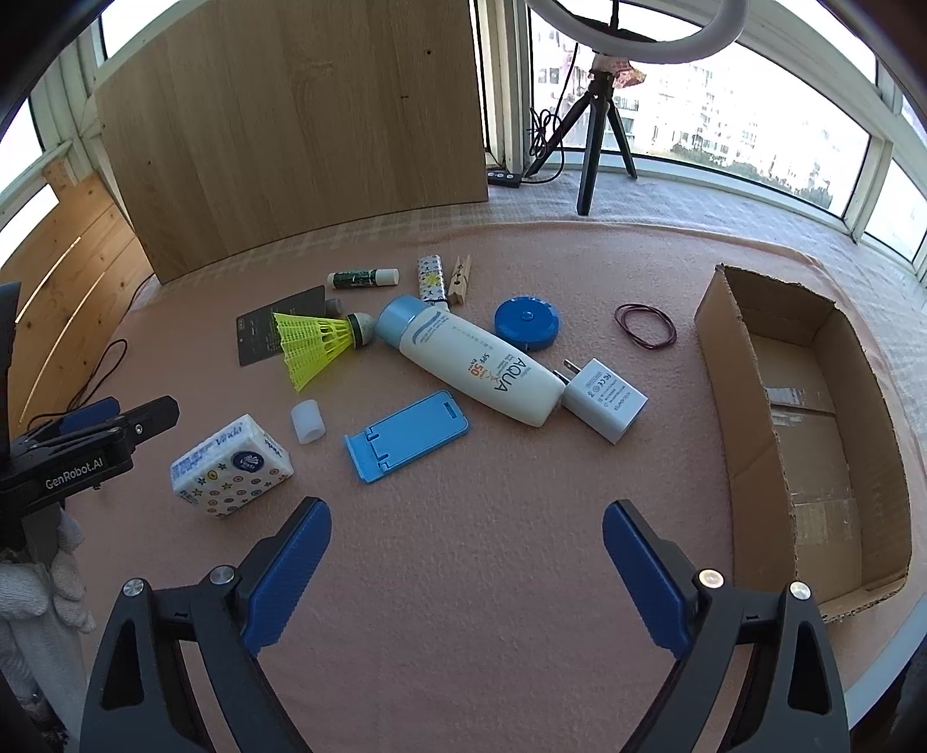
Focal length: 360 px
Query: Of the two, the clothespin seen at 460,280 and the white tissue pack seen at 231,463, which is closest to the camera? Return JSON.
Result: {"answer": "white tissue pack"}
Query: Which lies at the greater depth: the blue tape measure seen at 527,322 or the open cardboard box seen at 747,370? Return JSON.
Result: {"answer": "blue tape measure"}
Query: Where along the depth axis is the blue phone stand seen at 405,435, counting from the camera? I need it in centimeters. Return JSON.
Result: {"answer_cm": 23}
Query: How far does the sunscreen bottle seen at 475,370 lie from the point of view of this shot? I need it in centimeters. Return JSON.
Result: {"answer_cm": 23}
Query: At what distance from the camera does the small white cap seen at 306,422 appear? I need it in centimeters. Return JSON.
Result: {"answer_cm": 24}
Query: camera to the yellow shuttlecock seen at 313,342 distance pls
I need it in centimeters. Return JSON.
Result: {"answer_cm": 24}
